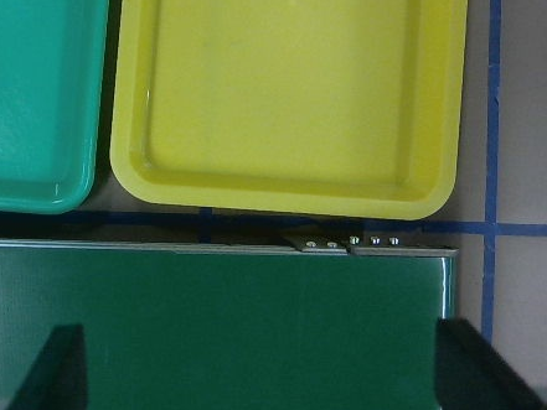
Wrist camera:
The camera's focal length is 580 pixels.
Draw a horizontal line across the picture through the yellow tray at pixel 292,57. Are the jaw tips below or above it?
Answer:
below
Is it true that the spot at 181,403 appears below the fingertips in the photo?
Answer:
yes
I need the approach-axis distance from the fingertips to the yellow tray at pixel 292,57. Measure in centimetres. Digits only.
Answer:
31.1
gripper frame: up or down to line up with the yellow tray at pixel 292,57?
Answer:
up
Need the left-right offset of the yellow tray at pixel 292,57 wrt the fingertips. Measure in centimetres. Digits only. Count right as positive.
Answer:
5.0
